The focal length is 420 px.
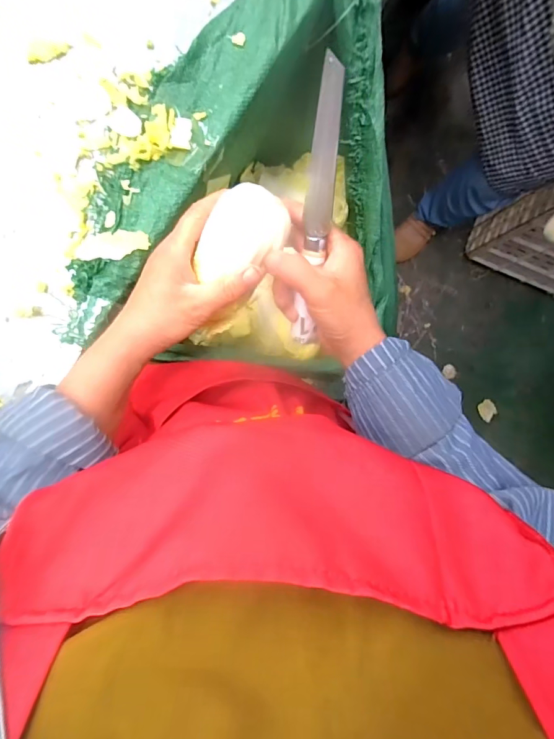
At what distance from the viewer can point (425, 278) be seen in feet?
4.047

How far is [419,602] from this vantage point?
0.170 meters

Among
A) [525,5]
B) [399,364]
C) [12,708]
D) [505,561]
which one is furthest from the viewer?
[525,5]

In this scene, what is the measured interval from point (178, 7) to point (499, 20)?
0.477 metres

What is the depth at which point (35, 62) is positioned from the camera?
1.394ft

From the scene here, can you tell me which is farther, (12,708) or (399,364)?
(399,364)

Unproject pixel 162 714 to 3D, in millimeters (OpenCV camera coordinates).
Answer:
(-39, 118, 143)

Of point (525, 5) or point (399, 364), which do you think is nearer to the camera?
point (399, 364)

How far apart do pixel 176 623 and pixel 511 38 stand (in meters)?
0.820

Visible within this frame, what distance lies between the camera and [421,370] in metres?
0.339

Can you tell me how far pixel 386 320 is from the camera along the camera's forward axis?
78.2cm

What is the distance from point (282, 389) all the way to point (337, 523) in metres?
0.225

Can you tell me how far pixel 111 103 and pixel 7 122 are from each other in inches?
4.30

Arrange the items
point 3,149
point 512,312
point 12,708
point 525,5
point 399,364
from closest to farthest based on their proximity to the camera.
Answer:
point 12,708
point 399,364
point 3,149
point 525,5
point 512,312

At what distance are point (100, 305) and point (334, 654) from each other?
0.361 metres

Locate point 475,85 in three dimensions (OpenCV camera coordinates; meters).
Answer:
(0.334, -0.477, 0.708)

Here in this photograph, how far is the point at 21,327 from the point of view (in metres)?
0.424

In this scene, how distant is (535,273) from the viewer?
1148 millimetres

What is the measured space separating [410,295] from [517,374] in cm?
40.8

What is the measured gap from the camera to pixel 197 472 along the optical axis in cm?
21.3

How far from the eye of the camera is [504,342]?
1.254 metres

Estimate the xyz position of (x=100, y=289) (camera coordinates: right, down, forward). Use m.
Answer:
(-0.173, -0.078, 0.411)
